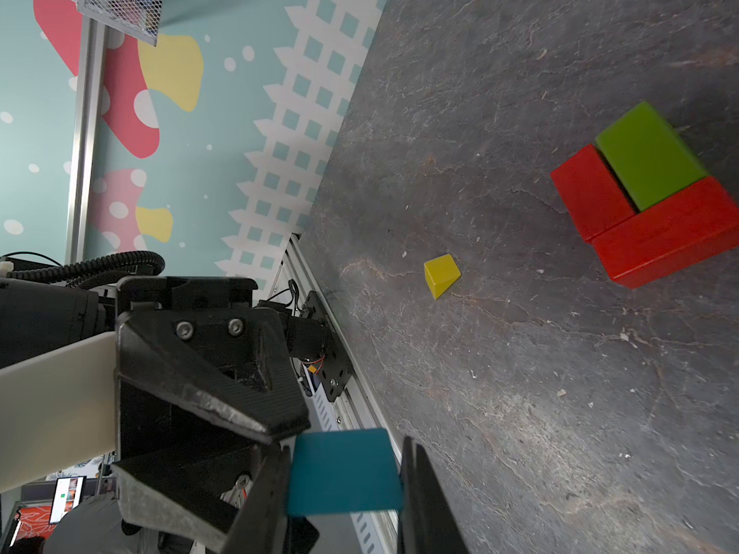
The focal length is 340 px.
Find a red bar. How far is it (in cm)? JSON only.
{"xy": [694, 226], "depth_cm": 17.9}
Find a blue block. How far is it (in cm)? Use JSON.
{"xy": [345, 477], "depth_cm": 8.6}
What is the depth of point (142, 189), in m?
0.654
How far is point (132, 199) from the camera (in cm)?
65.8
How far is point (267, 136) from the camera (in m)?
0.672
